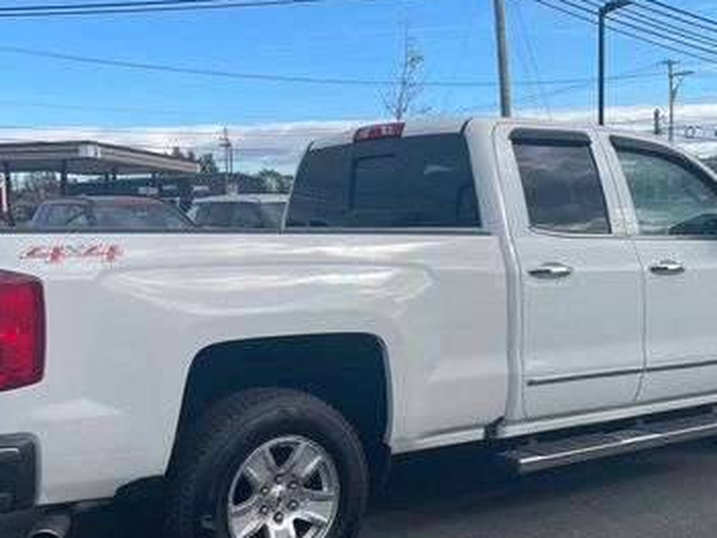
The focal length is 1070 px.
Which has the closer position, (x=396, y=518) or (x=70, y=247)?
(x=70, y=247)

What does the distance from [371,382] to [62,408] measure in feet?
4.83

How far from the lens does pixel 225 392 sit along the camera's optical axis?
14.8ft

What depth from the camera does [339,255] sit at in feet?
14.6

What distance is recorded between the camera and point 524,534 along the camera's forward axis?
16.8 ft

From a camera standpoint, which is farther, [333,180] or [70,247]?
[333,180]

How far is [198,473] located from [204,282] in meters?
0.72

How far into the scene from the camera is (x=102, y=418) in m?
3.88

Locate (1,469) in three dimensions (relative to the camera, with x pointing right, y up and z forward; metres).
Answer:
(-1.24, -0.70, 3.73)

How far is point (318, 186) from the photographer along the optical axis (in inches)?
246

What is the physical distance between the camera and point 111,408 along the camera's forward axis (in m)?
3.90

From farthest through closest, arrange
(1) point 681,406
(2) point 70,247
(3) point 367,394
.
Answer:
(1) point 681,406, (3) point 367,394, (2) point 70,247

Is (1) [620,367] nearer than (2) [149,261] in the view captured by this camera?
No

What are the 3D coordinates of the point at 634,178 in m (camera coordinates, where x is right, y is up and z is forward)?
(1.47, 0.48, 5.73)

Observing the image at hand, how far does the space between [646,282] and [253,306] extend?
90.0 inches

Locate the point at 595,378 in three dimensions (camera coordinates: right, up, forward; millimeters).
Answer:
(1175, -540, 5289)

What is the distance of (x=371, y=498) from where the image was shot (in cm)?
577

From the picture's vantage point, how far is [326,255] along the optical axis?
14.6 feet

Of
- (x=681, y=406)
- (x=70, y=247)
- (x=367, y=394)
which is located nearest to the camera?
(x=70, y=247)

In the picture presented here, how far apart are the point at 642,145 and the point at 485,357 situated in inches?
67.5

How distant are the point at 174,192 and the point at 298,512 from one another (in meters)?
55.6

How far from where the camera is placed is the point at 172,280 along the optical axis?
13.2 ft

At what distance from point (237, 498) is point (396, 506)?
1.57m
